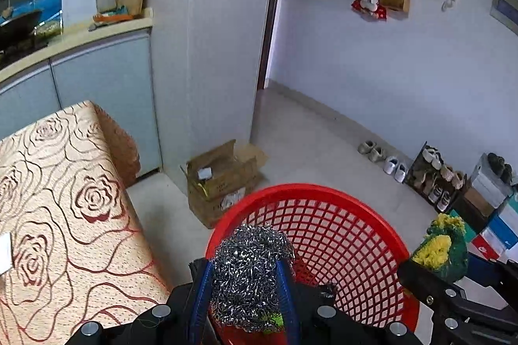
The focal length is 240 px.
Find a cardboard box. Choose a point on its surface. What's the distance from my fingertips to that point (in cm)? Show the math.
Where the fingertips would meet: at (244, 270), depth ≈ 13.1 cm
Cardboard box: at (236, 176), depth ≈ 91.2 cm
Ahead = object depth - fingertip depth = 91.2 - 13.1 = 78.1 cm
Right of the fingertips ≈ -2.9 cm
Down from the fingertips ≈ -15.5 cm
Straight-line distance = sqrt(ahead^2 + right^2 + down^2) = sqrt(78.1^2 + (-2.9)^2 + (-15.5)^2) = 79.7 cm
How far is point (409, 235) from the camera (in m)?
1.096
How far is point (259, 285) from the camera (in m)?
0.111
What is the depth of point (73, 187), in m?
0.211
